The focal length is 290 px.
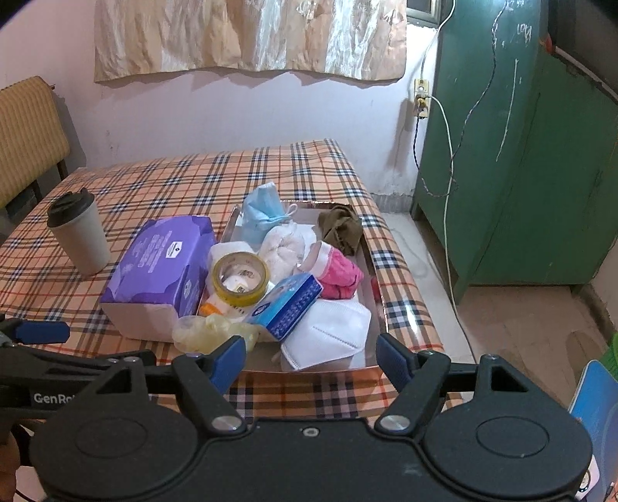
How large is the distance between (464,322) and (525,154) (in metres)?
0.56

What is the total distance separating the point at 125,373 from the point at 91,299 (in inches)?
13.57

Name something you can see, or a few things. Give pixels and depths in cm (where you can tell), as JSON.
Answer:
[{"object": "blue tissue box", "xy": [288, 305]}, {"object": "chair", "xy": [27, 135]}, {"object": "pink cloth", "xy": [340, 276], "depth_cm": 30.2}, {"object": "green cabinet", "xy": [522, 162], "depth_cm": 54.1}, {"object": "olive cloth", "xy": [342, 228], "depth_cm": 37.5}, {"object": "white mask", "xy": [328, 332]}]

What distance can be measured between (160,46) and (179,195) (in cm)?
78.5

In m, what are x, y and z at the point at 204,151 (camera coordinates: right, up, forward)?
(-0.447, 0.501, 1.065)

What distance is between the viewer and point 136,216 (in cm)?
46.1

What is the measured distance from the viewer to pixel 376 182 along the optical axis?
1216 mm

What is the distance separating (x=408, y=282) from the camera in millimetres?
358

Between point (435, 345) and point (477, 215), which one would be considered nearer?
point (435, 345)

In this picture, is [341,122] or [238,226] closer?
[238,226]

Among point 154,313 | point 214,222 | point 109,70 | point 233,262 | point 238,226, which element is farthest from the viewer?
point 109,70

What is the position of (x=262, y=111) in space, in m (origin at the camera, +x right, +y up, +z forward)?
(-0.189, 0.621, 0.980)

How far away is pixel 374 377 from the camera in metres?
0.25

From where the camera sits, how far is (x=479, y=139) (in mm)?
668

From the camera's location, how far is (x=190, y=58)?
31.07 inches

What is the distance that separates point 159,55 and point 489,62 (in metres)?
1.11

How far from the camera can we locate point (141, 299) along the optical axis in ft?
0.76

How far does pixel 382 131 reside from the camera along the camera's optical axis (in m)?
1.06
